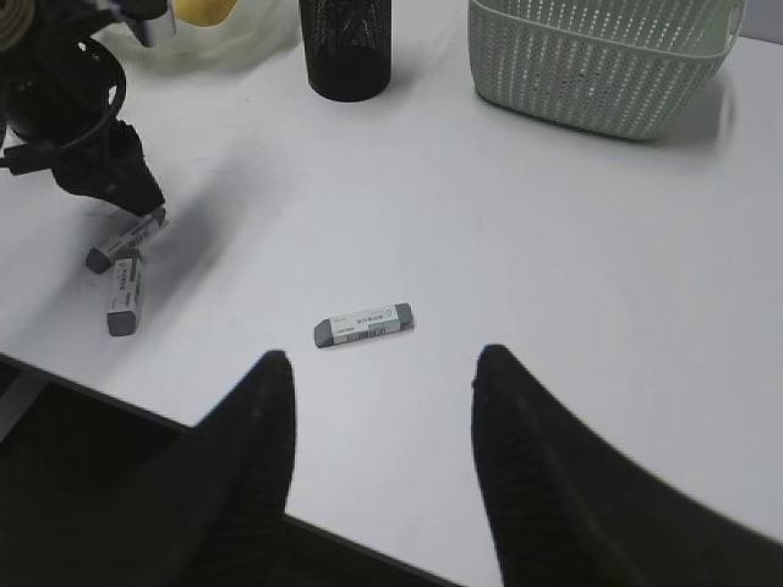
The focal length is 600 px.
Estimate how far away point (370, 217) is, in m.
0.444
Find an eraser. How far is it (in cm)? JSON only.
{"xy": [346, 329], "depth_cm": 37.5}
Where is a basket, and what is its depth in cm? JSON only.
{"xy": [616, 67], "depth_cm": 44.4}
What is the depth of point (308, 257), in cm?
42.1
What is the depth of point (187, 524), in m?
0.065
